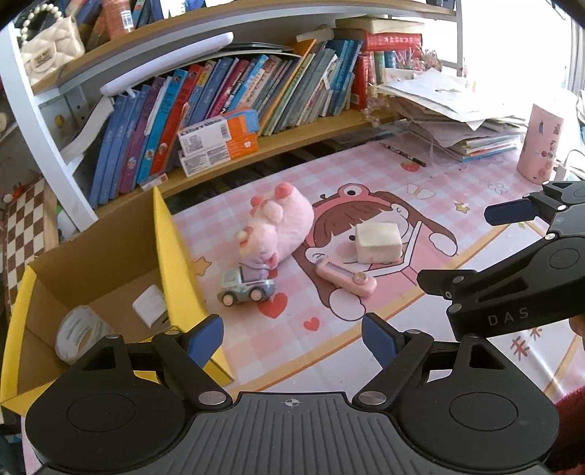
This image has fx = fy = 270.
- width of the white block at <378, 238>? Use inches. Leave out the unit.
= 2.2
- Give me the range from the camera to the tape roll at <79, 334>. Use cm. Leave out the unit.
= 28.5
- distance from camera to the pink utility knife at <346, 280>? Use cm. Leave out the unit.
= 29.4
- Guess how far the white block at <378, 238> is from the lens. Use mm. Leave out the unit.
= 307
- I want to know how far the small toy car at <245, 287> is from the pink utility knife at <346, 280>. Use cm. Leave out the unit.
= 10.8
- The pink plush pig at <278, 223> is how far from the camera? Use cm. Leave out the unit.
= 30.7
